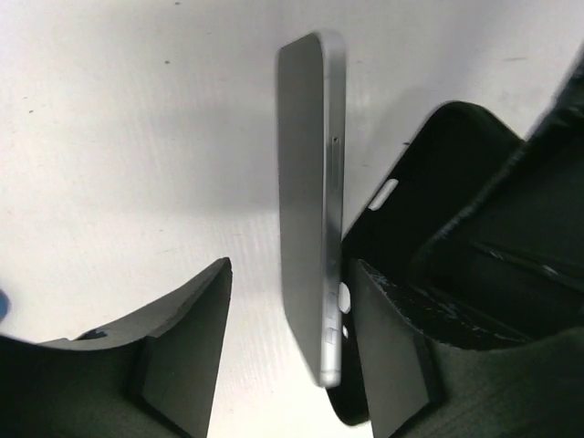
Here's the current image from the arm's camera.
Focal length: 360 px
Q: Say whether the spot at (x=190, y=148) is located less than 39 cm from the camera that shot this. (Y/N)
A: Y.
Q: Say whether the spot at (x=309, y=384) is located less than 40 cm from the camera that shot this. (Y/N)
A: Y.
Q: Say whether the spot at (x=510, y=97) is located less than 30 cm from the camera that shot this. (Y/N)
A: Y.
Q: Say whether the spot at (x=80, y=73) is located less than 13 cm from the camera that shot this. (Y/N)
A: N.
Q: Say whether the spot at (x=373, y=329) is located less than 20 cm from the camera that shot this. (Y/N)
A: Y.
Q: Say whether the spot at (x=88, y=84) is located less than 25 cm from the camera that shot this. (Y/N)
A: Y.
